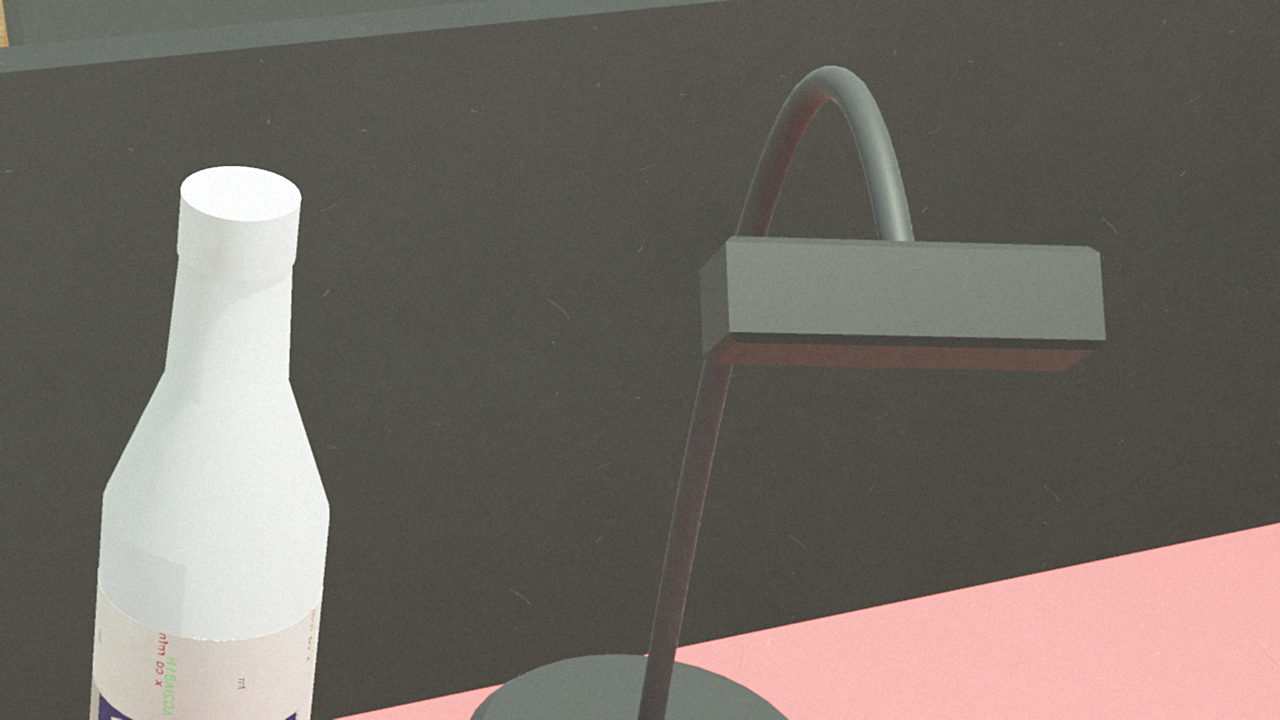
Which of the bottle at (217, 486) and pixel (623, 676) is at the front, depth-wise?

bottle at (217, 486)

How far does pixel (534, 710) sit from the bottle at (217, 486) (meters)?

0.205

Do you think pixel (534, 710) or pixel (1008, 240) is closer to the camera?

pixel (534, 710)

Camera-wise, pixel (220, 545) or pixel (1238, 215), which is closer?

pixel (220, 545)

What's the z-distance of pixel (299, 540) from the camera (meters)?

0.867

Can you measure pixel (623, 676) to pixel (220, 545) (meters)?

0.226

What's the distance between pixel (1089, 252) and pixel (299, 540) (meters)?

0.228

